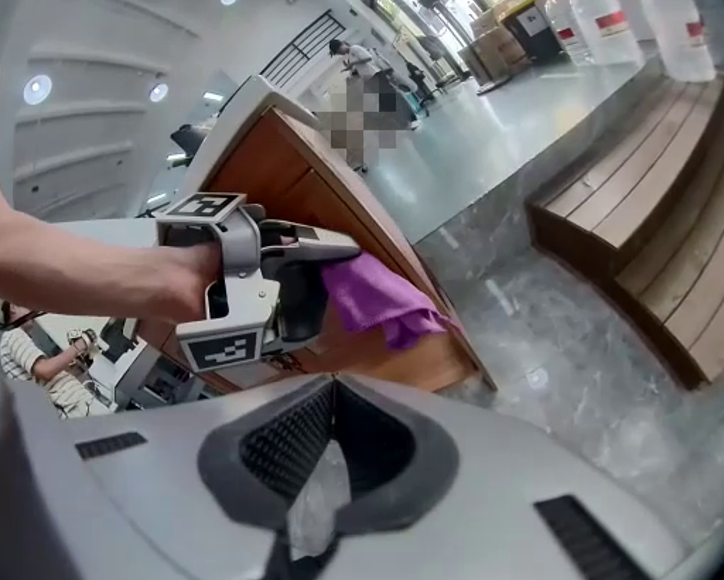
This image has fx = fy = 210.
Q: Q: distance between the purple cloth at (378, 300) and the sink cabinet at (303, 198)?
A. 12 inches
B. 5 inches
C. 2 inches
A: B
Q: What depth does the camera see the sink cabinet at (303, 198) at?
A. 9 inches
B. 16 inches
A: A
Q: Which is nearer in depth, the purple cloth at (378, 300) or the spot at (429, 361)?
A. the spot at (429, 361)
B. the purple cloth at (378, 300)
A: B
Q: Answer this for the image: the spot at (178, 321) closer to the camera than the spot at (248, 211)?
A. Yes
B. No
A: A
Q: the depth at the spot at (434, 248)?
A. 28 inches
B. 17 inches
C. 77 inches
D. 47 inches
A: A
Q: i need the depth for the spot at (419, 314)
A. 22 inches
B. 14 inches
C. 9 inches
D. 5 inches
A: C
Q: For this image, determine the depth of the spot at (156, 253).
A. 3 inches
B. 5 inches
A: B
